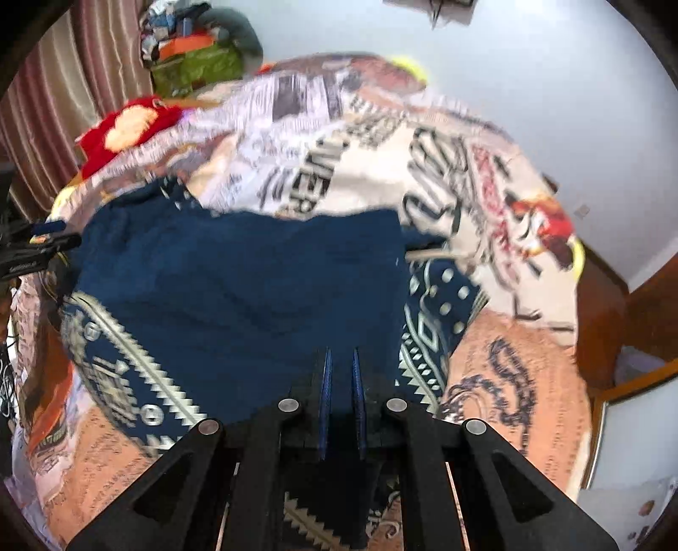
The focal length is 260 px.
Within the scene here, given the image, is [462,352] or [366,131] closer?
[462,352]

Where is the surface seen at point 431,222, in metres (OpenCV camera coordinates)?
(0.092, -0.065, 0.252)

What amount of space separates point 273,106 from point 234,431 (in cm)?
54.6

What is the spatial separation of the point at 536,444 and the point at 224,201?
42.5cm

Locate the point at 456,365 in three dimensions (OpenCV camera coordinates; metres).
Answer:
(0.090, 0.063, 0.184)

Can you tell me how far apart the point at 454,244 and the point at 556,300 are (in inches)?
6.88

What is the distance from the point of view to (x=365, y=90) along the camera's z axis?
43.5 centimetres

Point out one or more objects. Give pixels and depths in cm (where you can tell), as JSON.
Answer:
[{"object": "plain white wall", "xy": [551, 85]}, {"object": "navy garment", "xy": [237, 288]}, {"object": "bed", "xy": [509, 382], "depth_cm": 17.0}, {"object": "striped curtain", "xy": [64, 85]}, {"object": "green bag", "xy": [195, 64]}]

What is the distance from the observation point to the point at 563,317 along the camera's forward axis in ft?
0.802

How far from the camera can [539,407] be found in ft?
0.503

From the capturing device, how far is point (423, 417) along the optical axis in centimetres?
7.0

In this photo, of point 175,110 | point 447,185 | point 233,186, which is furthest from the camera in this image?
point 175,110

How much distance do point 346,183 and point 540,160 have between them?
1380mm

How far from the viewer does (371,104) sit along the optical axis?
43.4 cm

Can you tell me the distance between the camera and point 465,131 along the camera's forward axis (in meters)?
0.400

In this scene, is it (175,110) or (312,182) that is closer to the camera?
(312,182)

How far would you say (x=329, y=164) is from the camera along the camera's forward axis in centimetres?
27.0

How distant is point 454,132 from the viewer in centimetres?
36.0
